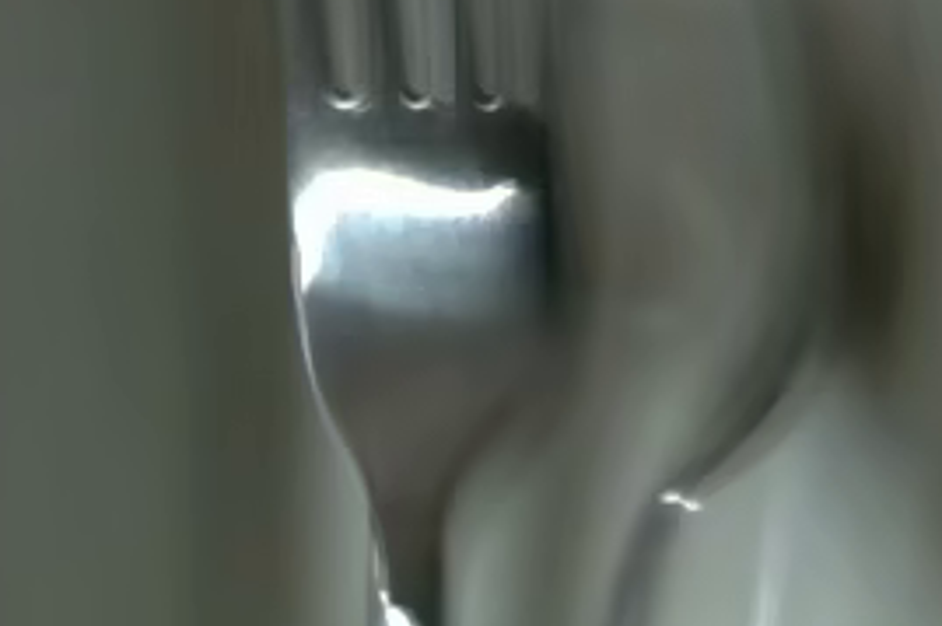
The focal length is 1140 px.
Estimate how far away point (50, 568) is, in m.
0.13
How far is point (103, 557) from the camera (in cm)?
13.4
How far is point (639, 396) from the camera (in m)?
0.13
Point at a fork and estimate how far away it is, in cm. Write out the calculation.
Position in the image: (428, 295)
Opposite edges: (306, 353), (564, 335)
Apparent size = √((564 - 306)² + (353 - 335)²) = 259 px
Actual size ≈ 2.9 cm
Distance = focal length · actual size / apparent size = 1140 · 2.9 / 259 = 12.8 cm
